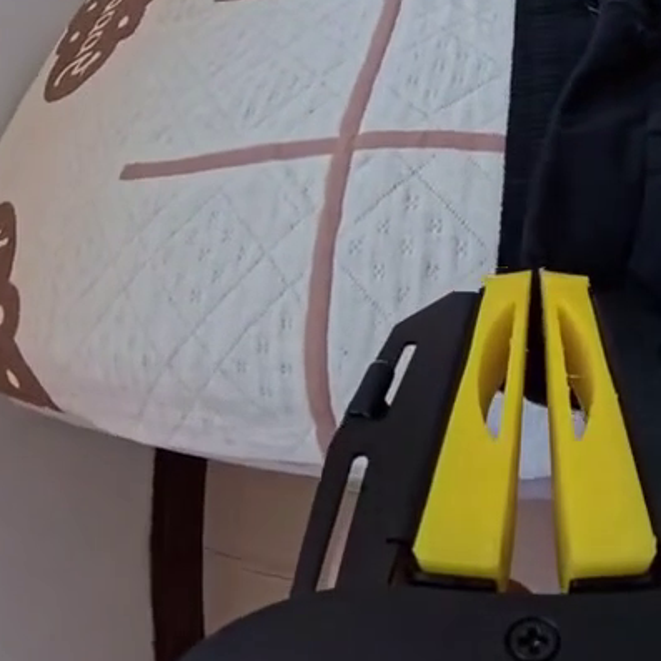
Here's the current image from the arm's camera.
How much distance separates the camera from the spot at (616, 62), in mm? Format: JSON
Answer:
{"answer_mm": 213}
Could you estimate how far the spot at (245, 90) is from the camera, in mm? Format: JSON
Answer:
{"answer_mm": 386}
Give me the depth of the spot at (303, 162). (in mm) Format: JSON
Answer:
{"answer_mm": 334}
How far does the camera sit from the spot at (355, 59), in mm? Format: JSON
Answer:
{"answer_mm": 352}
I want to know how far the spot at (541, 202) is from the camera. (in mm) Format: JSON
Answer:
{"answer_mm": 216}
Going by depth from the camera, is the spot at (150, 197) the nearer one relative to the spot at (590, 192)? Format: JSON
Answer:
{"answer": false}
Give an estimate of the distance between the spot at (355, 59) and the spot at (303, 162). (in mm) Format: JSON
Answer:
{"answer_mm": 107}
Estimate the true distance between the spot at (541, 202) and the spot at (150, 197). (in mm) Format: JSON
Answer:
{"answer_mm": 319}
